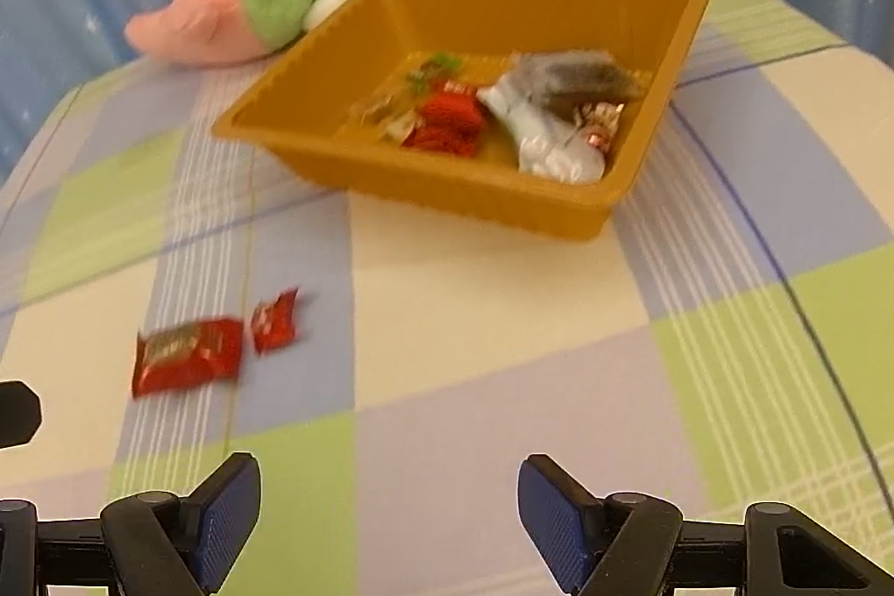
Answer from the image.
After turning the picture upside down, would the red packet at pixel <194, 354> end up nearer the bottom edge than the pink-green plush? no
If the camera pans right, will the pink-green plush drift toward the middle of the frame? no
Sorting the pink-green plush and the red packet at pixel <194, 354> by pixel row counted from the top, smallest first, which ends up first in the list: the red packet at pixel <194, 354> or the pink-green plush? the pink-green plush
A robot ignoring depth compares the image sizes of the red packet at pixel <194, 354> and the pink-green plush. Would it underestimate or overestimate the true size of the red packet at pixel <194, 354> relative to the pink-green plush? overestimate
